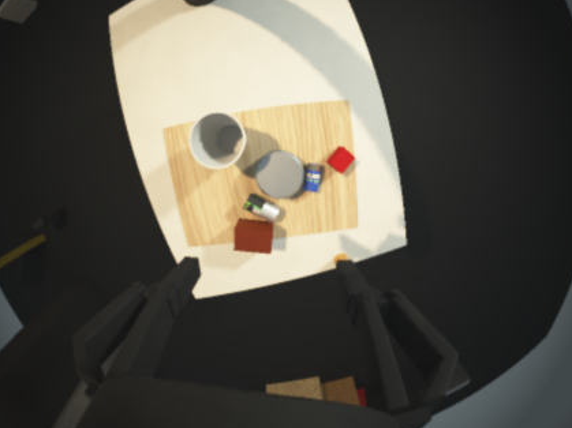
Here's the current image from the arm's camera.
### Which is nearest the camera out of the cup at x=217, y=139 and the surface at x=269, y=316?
I'd say the cup at x=217, y=139.

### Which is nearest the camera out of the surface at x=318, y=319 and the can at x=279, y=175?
I'd say the can at x=279, y=175.

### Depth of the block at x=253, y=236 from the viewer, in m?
About 0.414 m.

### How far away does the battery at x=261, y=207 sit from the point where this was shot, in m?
The camera is 0.419 m from the battery at x=261, y=207.

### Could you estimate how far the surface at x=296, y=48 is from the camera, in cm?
Looks like 36.0 cm.

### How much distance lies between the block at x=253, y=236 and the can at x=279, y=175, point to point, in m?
The distance is about 0.117 m.

